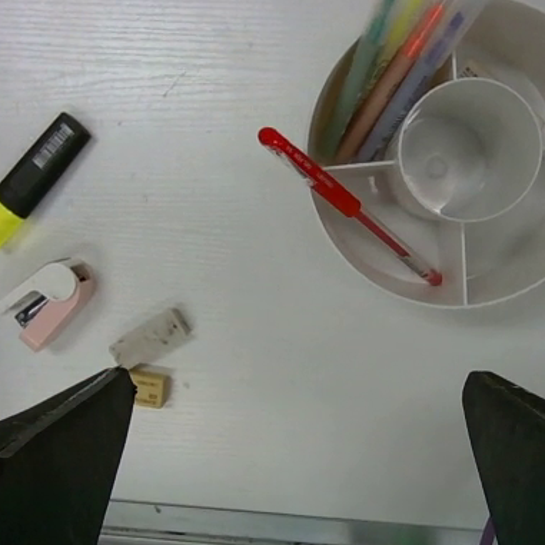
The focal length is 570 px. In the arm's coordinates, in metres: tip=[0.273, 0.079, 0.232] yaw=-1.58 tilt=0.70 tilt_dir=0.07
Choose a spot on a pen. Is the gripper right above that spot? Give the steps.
Pen: pixel (322, 183)
Going straight down, the gripper lands at: (323, 279)
Error right in the picture ≈ 0.002 m
Error up in the picture ≈ 0.058 m
Picture right, in the arm's axes = (cos(yaw), sin(yaw)) = (cos(-1.58), sin(-1.58)) = (-0.009, -1.000)
Picture up, in the arm's axes = (-sin(yaw), cos(yaw)) = (1.000, -0.009)
Move = error right * picture right + error up * picture up = 0.002 * (-0.009, -1.000) + 0.058 * (1.000, -0.009) = (0.058, -0.003) m
Goal = tip + move = (0.273, 0.079) + (0.058, -0.003) = (0.331, 0.076) m
Length of the move = sqrt(0.058^2 + (-0.003)^2) = 0.058 m
Lined up (within 0.02 m)? 0.058 >= 0.02, so no
